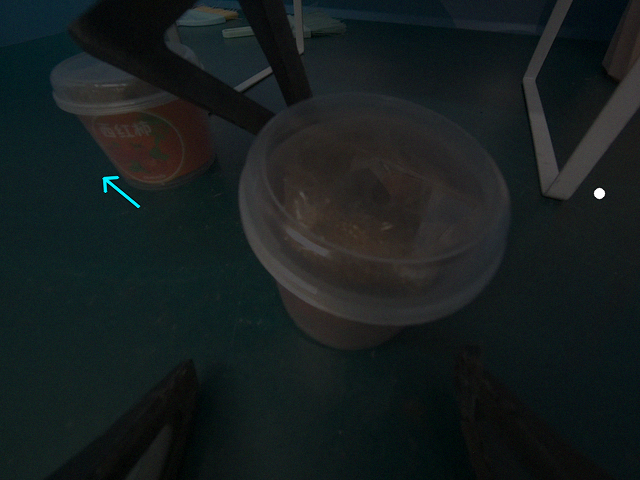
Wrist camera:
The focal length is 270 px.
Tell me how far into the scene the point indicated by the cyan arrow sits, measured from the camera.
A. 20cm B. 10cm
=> A
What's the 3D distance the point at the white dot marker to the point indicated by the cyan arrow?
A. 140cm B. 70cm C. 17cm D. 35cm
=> D
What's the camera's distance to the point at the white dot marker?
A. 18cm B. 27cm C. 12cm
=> A
